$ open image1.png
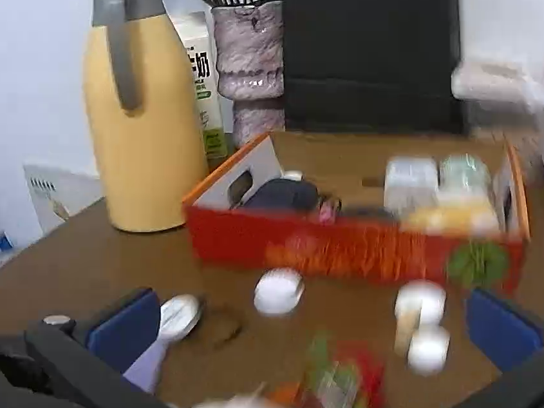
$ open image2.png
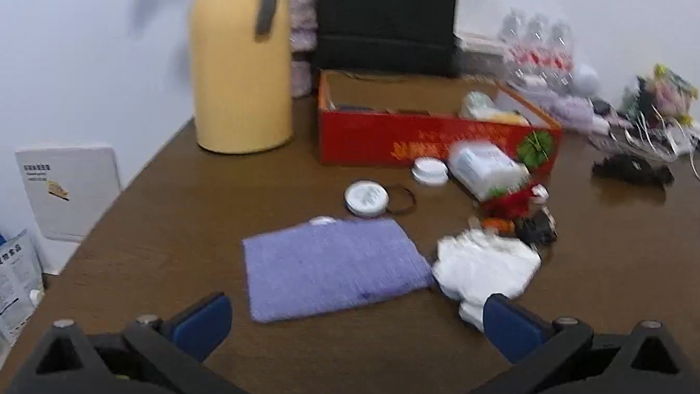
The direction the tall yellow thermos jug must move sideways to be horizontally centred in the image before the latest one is right.
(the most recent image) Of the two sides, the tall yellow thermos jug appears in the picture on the left.
